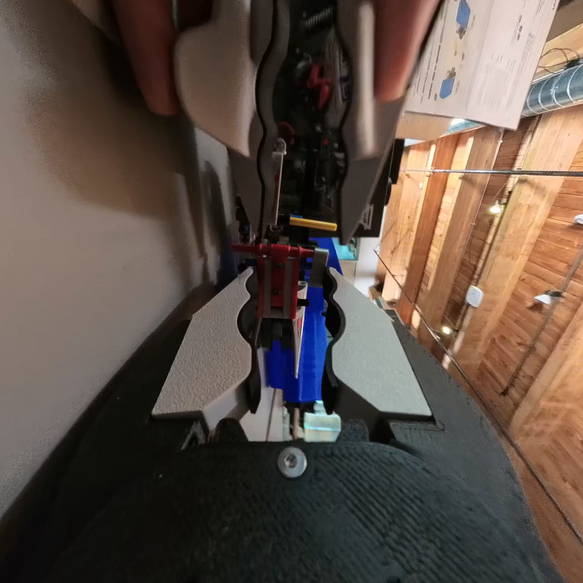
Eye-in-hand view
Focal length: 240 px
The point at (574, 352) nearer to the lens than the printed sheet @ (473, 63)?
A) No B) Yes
A
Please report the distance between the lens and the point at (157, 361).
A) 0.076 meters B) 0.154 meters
A
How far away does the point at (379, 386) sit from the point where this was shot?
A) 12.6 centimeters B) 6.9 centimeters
B
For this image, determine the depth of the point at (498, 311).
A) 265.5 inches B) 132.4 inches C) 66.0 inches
B
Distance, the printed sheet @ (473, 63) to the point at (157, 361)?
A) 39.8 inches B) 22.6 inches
B
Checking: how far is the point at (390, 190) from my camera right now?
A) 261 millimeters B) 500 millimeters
B
